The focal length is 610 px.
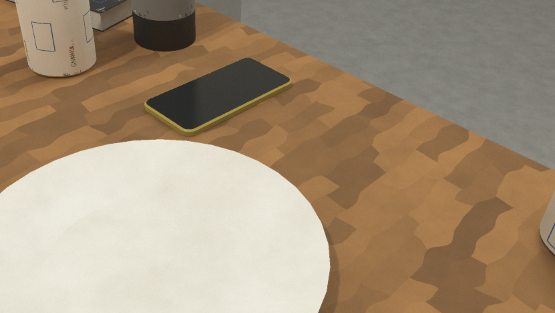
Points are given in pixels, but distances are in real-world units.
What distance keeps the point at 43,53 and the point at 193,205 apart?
0.885 feet

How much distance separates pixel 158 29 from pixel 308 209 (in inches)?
13.43

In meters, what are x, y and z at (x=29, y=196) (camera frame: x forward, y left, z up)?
(0.489, 0.200, -0.032)

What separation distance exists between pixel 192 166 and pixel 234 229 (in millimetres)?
79

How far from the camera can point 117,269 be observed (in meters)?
0.452

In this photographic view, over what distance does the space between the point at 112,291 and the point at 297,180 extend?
0.643 ft

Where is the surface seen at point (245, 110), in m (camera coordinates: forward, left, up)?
(0.643, 0.034, 0.048)

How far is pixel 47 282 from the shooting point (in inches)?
17.23

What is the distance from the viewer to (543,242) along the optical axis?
19.83 inches

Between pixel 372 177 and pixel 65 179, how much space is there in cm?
27.1

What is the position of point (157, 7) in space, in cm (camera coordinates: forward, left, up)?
(70.2, 13.8, 17.2)

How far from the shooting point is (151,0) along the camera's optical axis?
2.289 ft

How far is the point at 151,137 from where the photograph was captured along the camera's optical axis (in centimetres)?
59.4

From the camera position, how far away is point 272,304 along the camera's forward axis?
426mm

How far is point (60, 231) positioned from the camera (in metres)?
0.478

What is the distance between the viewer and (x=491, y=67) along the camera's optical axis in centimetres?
264.8

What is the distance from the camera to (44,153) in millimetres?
563

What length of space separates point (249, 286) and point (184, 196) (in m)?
0.113
